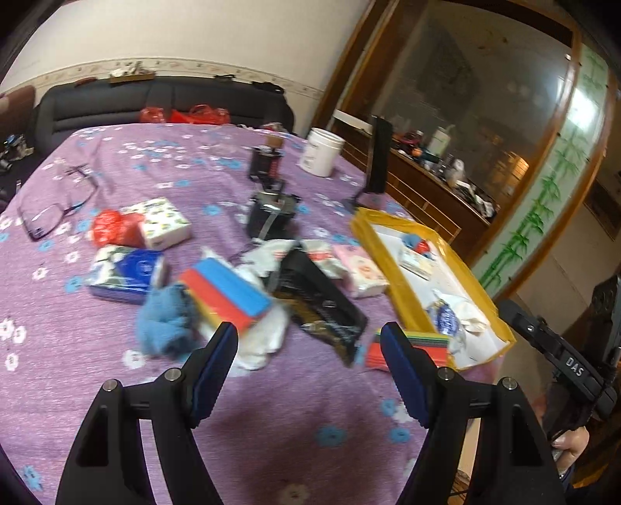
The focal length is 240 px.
How far does the spot at (235, 317) lie from the point of view of this shot? [millimeters] A rough figure will do. Spell it out.
=> one hundred seventy-three millimetres
Give an estimate of the distance between the spot at (235, 317) and the spot at (365, 439). [millimeters] A rough figure will do. Spell it out.
=> one hundred fifty-two millimetres
How far is the spot at (339, 76) from the spot at (240, 73)? [millimeters] A rough figure will do. Spell it out.
=> seven hundred twenty-five millimetres
From the camera, how far is the spot at (339, 76)? [millimeters] A rough figure will do. Spell it out.
=> one thousand three hundred eighty-one millimetres
